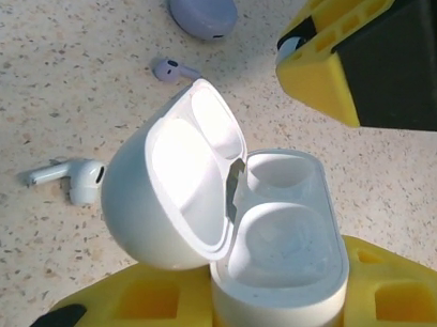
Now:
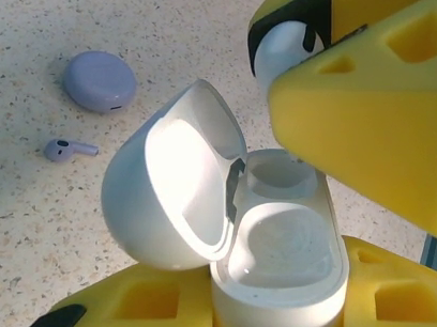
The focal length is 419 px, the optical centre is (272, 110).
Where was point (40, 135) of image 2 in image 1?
[148, 54]
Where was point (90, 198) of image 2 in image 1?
hidden
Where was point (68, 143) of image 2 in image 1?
[177, 64]
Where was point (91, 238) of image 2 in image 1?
hidden
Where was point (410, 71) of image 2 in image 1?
moved
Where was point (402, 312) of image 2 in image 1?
moved
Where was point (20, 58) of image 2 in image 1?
out of view
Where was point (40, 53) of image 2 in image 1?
out of view
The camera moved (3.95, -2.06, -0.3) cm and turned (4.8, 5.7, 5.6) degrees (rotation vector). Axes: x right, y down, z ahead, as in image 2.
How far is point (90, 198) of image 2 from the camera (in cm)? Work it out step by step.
Same point in image 1: hidden, so can't triangulate
Estimated depth ≈ 25.7 cm
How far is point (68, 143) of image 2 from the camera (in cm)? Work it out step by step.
Same point in image 1: (177, 64)
Lens distortion: small
Corrected for the turn = (177, 64) rotated by (-4.8, -5.7, -5.6) degrees = (130, 110)
Disparity in x = 130 − 68 = 62 px
Pixels from centre = 130 − 272 = -142 px
Depth = (focal length × move right − pixels from centre × move ahead) ÷ disparity = (419 × 3.95 − (-142) × (-0.3)) ÷ 62 = (1655.05 − 42.6) ÷ 62 = 1612.45 ÷ 62 = 26.0 cm
